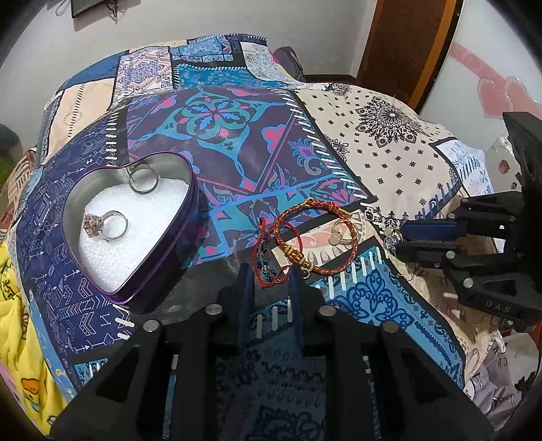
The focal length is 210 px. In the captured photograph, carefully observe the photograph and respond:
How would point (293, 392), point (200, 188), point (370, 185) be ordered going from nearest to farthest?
point (293, 392)
point (200, 188)
point (370, 185)

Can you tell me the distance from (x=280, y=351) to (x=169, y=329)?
0.200 feet

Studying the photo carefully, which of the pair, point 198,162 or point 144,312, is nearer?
point 144,312

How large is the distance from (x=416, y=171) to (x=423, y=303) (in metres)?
0.128

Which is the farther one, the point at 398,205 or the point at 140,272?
the point at 398,205

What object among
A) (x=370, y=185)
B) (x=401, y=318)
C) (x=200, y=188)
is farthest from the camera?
(x=370, y=185)

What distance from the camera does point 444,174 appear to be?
15.2 centimetres

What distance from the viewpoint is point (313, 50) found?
52.49 inches

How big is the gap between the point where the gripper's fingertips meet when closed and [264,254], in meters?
0.013

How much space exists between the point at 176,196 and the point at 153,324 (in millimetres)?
79

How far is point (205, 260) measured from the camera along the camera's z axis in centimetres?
12.3

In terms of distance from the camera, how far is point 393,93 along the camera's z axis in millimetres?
1351

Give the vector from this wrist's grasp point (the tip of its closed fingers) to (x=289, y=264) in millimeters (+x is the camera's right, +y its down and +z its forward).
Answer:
(11, -6, -1)

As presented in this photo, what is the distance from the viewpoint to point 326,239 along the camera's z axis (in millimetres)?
144

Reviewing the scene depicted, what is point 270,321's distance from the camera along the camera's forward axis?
10.7 centimetres

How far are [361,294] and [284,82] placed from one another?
19.98 inches

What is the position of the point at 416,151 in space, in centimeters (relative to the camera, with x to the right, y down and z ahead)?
(15.5, -7.2, 17.6)

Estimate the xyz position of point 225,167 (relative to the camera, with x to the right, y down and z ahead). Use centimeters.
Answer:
(-3.9, -4.3, 16.6)

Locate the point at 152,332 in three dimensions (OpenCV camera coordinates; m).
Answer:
(-0.044, 0.042, 0.059)

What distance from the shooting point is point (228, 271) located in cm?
12.2

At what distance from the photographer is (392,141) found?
0.656ft

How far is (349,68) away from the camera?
5.429ft

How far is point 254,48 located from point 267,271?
0.727m

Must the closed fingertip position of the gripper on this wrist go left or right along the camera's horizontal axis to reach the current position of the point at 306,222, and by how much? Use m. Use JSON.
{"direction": "right", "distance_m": 0.025}

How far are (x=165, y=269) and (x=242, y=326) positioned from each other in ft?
0.180

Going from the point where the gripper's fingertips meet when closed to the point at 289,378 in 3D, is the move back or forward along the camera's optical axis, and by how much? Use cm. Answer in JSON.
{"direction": "back", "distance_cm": 4.6}
